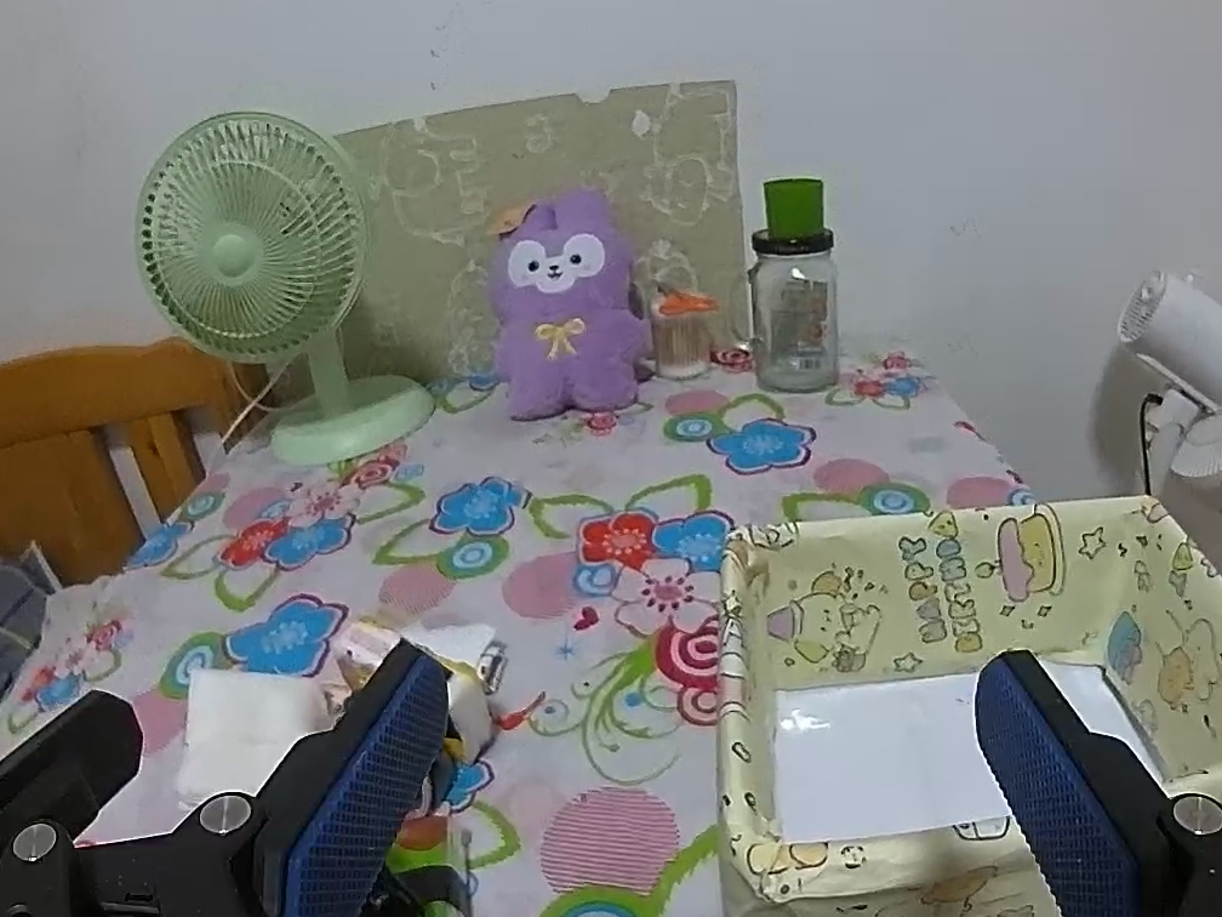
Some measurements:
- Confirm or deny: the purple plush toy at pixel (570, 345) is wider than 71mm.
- Yes
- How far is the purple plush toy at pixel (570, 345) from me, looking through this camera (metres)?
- 0.640m
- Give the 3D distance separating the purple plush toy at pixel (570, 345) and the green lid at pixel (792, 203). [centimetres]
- 22.6cm
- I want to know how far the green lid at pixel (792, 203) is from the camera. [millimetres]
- 601mm
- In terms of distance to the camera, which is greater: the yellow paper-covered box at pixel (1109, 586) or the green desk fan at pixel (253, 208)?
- The green desk fan
